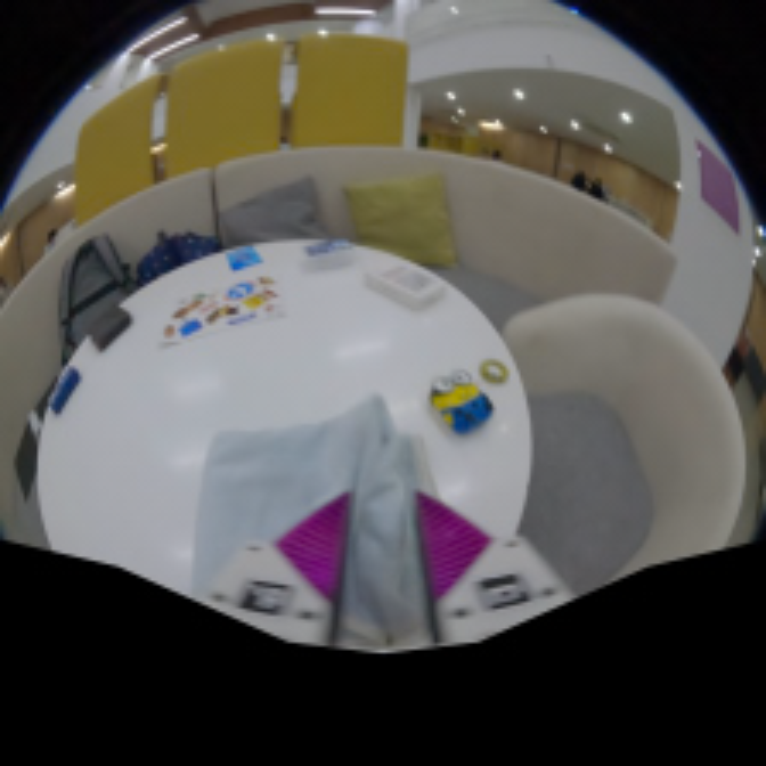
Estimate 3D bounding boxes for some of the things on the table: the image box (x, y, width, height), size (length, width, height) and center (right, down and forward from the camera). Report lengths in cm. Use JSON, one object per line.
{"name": "yellow blue minion toy", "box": [431, 369, 61, 65], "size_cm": [6.3, 4.7, 2.9], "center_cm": [7.8, 2.3, 30.5]}

